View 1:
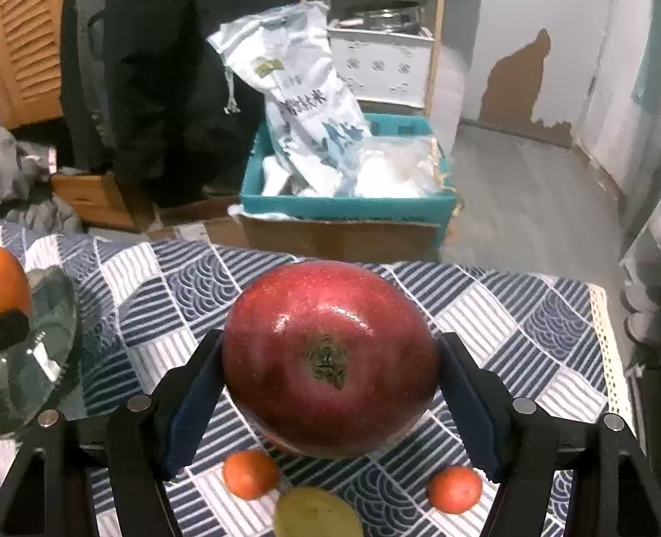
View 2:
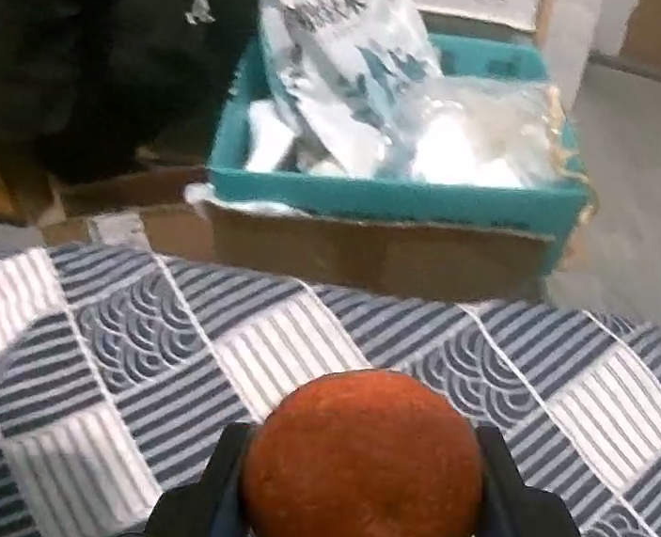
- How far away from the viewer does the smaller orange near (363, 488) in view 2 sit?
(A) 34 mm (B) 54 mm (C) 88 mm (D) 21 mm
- (C) 88 mm
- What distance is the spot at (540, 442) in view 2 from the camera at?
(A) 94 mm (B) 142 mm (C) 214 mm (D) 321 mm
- (D) 321 mm
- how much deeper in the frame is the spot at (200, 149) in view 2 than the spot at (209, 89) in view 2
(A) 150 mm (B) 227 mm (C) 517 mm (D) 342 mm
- (B) 227 mm
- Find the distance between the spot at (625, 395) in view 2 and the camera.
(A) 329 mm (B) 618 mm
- (A) 329 mm
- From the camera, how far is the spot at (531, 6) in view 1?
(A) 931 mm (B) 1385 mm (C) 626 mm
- (A) 931 mm
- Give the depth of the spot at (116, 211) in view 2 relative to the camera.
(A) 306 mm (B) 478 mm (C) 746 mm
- (C) 746 mm
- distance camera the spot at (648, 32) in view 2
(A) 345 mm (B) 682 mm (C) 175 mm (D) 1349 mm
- (D) 1349 mm
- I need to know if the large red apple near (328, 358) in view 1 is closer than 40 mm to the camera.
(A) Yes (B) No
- (B) No
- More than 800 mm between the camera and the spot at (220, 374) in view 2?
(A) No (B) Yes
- (A) No
